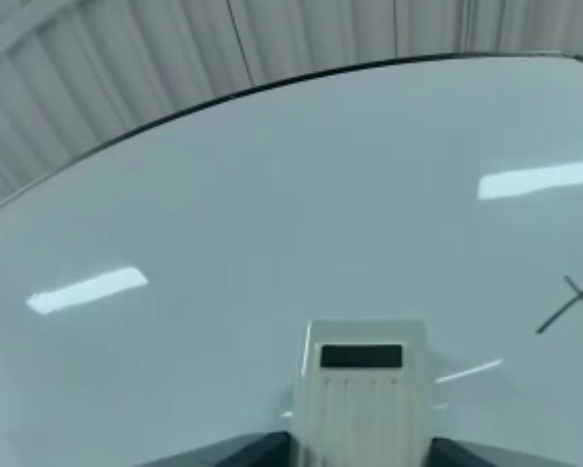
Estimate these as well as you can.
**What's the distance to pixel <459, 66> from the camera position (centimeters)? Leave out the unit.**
35.3

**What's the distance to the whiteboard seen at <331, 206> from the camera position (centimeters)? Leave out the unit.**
21.9

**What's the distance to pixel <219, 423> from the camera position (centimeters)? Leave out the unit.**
13.8

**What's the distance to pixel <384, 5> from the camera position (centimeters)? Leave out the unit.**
118.1

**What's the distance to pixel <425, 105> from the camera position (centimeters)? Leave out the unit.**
29.2

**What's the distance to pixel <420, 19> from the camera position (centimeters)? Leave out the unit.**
120.5

